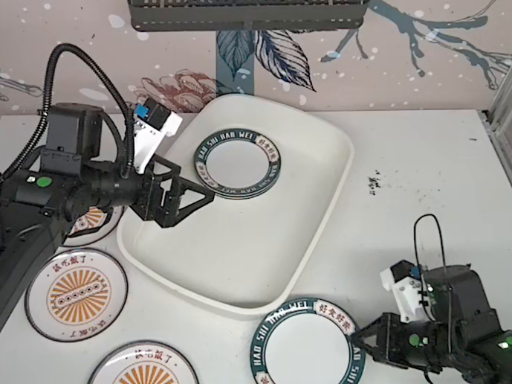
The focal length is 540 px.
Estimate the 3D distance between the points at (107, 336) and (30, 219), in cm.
42.5
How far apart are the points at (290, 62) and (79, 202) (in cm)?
71.5
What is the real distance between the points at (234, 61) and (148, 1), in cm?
28.3
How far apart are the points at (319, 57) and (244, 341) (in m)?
0.615
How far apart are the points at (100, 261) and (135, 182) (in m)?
0.359
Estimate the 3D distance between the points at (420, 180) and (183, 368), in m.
0.613
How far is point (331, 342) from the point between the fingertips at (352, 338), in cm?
3.2
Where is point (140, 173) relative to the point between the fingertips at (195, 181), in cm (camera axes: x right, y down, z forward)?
-6.8, -1.3, -7.7
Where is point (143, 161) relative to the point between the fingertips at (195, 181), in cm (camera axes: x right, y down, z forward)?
-6.5, -2.8, -8.2
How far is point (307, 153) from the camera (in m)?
1.123
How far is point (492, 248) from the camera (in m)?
1.017
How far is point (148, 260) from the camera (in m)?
1.008
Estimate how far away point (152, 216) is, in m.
0.693
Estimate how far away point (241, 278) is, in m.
0.974
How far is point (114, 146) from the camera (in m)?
0.642
